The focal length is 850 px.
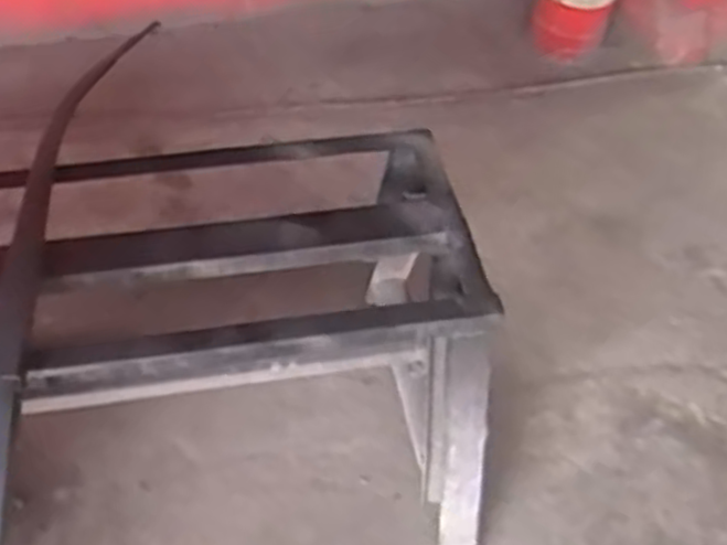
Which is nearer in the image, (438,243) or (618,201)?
(438,243)

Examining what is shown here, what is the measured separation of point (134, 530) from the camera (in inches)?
39.50

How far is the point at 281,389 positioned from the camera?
1101 millimetres

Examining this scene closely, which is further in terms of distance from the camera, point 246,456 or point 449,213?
point 246,456

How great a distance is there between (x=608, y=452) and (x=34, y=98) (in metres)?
1.029

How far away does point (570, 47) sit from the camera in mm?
1492

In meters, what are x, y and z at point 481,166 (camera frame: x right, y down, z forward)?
(0.188, -0.172, 1.367)

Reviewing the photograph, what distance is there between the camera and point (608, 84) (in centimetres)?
149.6

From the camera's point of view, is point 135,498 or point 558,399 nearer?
point 135,498

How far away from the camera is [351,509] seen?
3.372 ft

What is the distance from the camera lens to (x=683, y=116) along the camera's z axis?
1.509 metres

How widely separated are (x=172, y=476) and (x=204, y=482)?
0.040 meters

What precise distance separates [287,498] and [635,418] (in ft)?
1.502

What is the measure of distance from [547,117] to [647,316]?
1.292 ft

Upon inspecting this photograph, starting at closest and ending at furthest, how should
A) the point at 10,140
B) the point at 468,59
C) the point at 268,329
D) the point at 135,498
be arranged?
the point at 268,329 → the point at 135,498 → the point at 10,140 → the point at 468,59

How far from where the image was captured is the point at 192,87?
146.7 centimetres

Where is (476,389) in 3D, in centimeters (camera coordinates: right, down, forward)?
(10.9, 11.4, 85.5)

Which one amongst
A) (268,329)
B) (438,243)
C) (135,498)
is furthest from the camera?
(135,498)

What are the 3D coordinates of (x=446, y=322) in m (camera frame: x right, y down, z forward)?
(0.075, 0.045, 0.787)

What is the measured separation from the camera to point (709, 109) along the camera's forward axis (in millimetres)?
1524

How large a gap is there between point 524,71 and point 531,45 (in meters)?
0.069

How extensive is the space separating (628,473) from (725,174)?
0.577 metres

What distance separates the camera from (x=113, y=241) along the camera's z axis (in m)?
0.823
